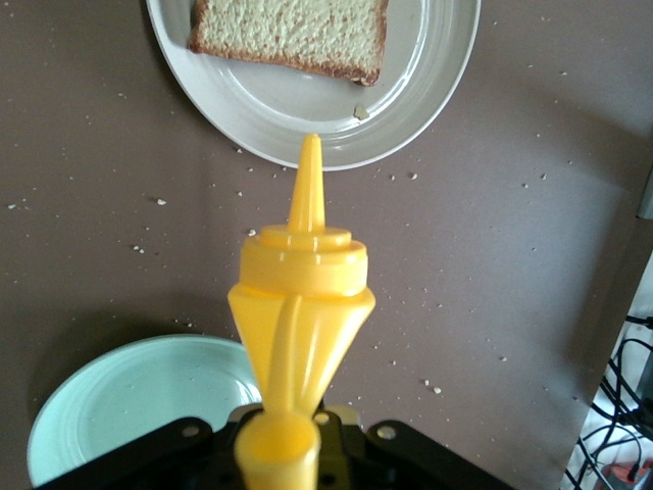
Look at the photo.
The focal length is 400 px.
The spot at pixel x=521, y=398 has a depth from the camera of 431 mm.
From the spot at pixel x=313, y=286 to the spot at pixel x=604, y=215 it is 378 mm.
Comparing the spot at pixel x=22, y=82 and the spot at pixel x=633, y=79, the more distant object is the spot at pixel x=633, y=79.
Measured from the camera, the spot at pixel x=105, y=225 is 258 mm away.
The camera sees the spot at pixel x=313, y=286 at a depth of 111 mm.
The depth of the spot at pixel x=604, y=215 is 375 mm.
